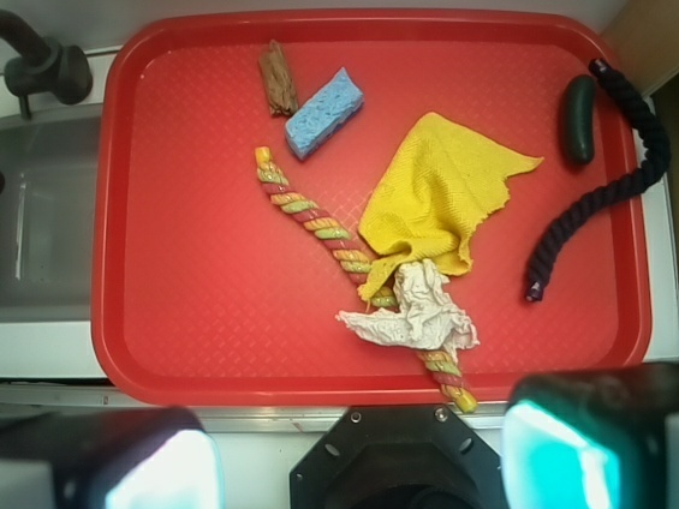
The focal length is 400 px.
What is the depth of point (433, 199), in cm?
28.4
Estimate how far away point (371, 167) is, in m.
0.299
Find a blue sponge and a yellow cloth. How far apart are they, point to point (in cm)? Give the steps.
Blue sponge: at (323, 111), depth ≈ 28.3 cm
Yellow cloth: at (445, 192), depth ≈ 27.3 cm
Gap in the image plane ≈ 10.5 cm
Depth gap = 28.3 - 27.3 = 1.0 cm
Total distance = √(gap in the image plane² + depth gap²) = √(10.5² + 1.0²) = 10.5 cm
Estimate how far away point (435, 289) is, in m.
0.270
